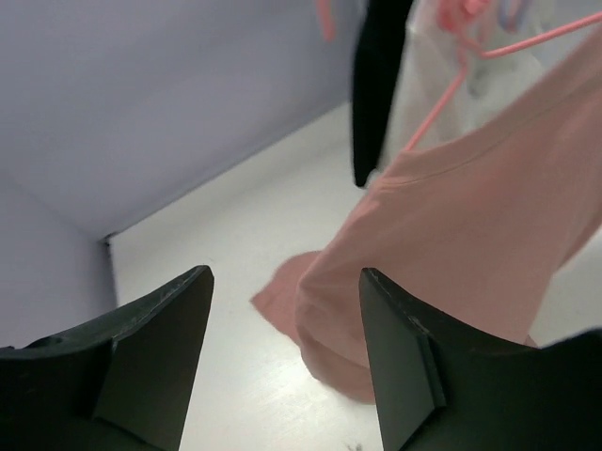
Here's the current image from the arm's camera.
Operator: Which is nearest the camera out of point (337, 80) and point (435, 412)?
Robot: Point (435, 412)
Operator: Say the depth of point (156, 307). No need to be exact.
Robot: 0.10 m
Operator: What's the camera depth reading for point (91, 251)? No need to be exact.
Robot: 0.75 m
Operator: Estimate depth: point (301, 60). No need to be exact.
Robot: 0.71 m
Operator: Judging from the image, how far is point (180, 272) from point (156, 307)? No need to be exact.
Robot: 0.60 m
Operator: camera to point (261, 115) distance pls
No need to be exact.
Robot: 0.76 m
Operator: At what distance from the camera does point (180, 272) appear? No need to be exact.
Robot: 0.67 m
